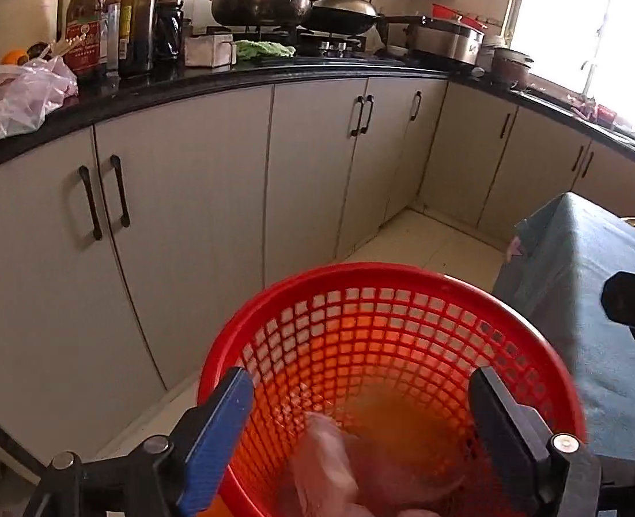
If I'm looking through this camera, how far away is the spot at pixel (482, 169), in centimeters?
That's 155 cm.

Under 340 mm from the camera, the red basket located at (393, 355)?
Yes.

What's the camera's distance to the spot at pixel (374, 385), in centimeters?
25 cm from the camera.

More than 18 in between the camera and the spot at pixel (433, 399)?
No.

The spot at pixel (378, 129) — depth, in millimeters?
The camera is 1152 mm from the spot at pixel (378, 129).

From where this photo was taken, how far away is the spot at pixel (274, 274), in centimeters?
About 104 cm.

